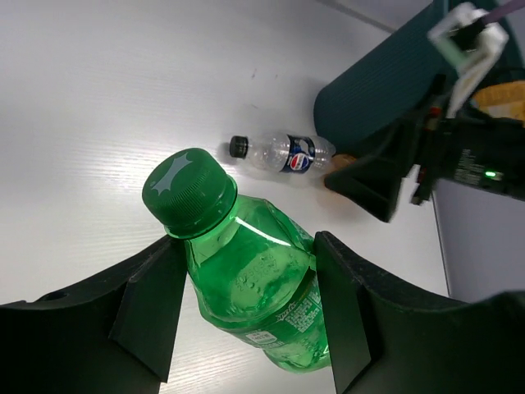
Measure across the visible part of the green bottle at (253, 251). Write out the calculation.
Real span ~ 6.0 cm
Edge pixels: (202, 316), (284, 213)
Span in pixels = sqrt((284 - 202)**2 + (316 - 213)**2) = 132 px
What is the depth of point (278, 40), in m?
0.54
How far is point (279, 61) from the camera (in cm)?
52.8
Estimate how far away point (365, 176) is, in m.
0.29
